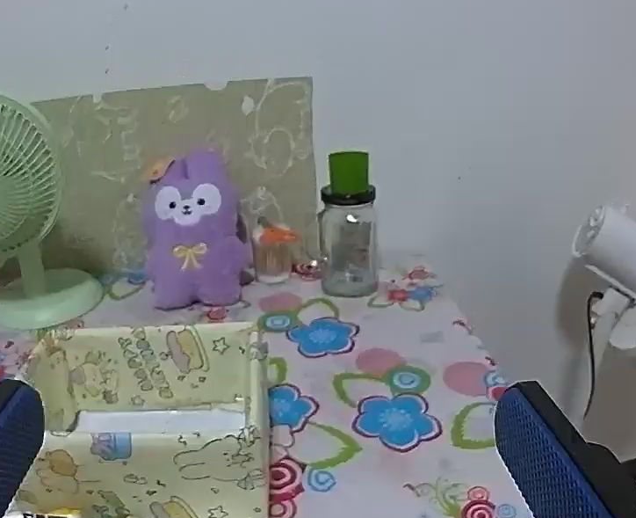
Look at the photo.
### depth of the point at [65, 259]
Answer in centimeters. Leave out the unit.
81.2

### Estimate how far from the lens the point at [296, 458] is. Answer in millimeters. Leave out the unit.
437

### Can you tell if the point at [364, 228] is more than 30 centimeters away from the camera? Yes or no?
Yes

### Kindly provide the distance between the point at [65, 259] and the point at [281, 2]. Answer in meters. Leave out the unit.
0.526

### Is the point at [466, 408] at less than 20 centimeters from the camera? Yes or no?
No

